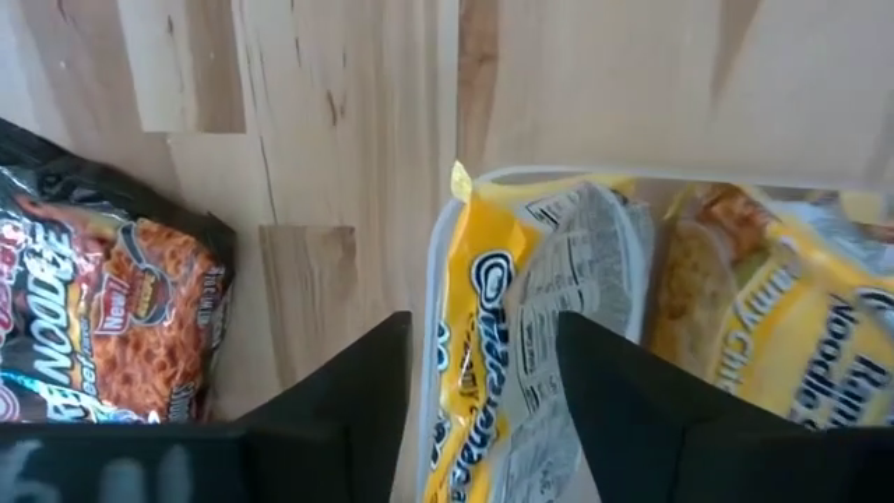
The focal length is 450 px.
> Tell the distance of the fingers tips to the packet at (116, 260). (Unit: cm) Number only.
15.6
